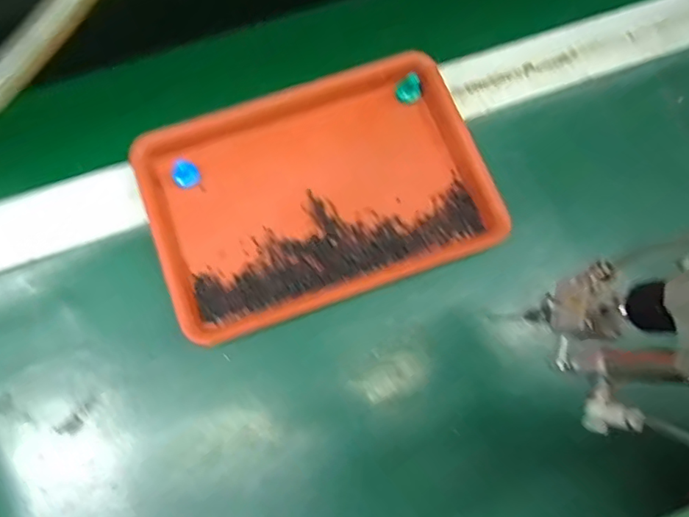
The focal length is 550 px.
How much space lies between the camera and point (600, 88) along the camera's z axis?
44.4cm

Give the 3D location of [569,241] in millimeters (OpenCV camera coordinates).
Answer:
(157, -13, 409)

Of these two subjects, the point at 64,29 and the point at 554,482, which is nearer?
the point at 64,29

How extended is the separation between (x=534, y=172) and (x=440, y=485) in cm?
23.2

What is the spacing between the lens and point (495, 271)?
40.0 centimetres

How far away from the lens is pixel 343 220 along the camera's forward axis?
399 mm

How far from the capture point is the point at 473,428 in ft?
1.25

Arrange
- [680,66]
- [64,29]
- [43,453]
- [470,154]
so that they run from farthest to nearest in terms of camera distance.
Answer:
1. [680,66]
2. [470,154]
3. [43,453]
4. [64,29]

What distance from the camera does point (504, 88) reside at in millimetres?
441

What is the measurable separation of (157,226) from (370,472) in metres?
0.22

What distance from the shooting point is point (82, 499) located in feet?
1.11

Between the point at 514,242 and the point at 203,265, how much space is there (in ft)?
0.72

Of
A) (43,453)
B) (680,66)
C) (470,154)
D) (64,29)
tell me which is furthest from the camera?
(680,66)

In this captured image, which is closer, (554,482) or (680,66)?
(554,482)

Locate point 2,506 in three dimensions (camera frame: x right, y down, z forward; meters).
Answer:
(-0.220, 0.159, 0.339)

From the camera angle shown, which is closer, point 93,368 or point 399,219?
point 93,368

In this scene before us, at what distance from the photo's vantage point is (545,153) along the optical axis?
0.43m

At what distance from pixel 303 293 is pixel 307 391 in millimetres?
66

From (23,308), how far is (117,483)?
0.443 feet

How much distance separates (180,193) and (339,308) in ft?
0.47

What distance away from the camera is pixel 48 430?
1.137 ft

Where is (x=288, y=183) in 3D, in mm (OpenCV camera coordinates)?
(-42, -56, 401)

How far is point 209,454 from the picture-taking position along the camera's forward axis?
13.97 inches
